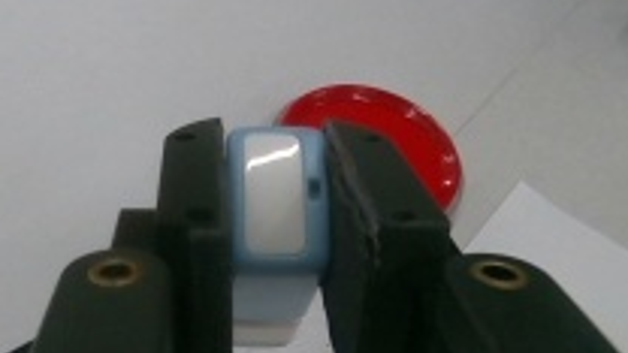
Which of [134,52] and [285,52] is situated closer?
[134,52]

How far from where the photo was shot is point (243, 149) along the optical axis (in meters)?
0.108

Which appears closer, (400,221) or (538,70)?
(400,221)

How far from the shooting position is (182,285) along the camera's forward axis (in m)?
0.085

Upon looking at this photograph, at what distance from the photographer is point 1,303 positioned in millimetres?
204

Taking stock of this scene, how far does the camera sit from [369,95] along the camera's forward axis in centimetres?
29.0

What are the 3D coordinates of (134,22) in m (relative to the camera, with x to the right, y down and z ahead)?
(-0.085, -0.073, 0.309)

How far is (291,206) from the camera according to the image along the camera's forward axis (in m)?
0.105

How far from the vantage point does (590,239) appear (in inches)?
11.24

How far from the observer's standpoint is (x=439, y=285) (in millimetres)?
88

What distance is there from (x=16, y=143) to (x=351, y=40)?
169 mm

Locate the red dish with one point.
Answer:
[412,134]

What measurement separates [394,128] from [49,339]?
0.231 m

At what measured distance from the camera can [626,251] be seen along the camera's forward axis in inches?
11.27

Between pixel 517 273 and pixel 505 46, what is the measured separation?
0.298 meters

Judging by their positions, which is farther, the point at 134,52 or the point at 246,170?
the point at 134,52

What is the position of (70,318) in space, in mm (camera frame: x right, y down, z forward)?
(-26, 15, 67)
